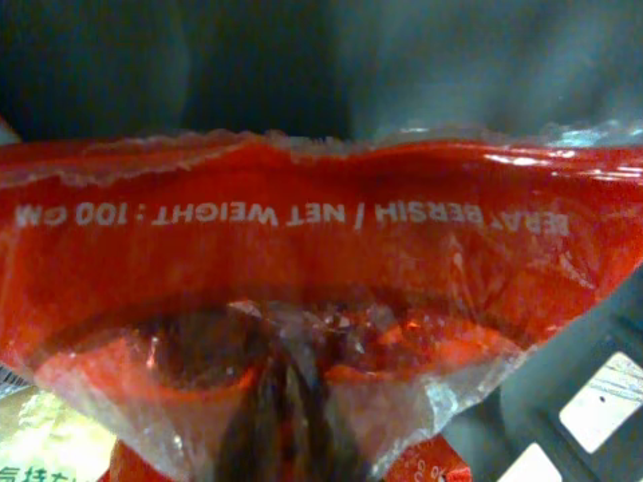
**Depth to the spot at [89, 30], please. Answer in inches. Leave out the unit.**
3.5

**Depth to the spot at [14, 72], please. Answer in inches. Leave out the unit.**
3.5

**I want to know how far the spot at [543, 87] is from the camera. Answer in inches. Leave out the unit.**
4.3

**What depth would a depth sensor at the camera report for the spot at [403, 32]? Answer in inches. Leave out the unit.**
3.9

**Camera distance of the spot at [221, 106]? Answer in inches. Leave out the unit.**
4.0

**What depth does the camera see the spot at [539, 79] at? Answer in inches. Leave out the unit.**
4.2

